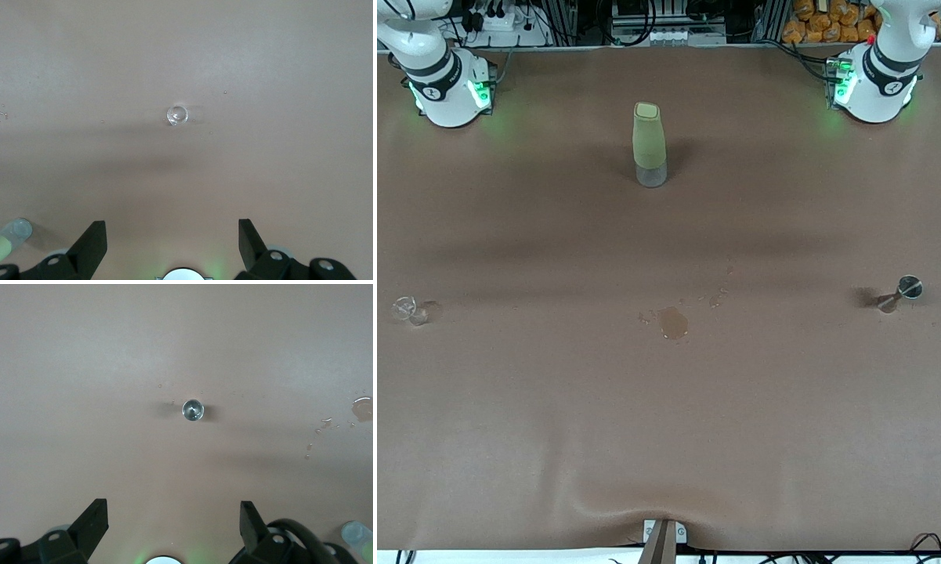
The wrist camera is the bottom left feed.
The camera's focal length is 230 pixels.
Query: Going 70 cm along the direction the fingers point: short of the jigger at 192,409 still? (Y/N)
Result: N
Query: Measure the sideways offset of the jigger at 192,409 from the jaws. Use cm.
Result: Right 2.0 cm
